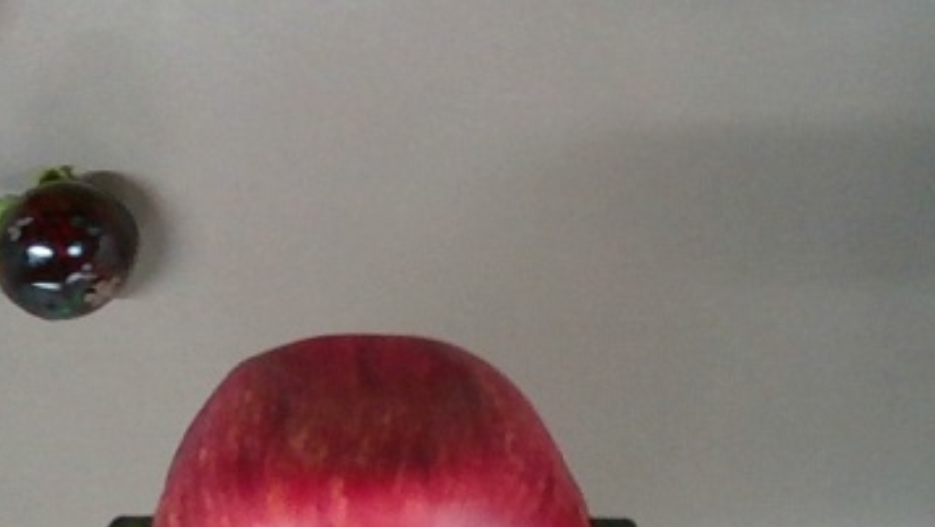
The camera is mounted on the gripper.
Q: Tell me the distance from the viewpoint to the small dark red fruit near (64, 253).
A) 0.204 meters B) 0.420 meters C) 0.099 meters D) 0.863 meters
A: B) 0.420 meters
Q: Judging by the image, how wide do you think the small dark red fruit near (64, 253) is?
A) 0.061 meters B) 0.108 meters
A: A) 0.061 meters
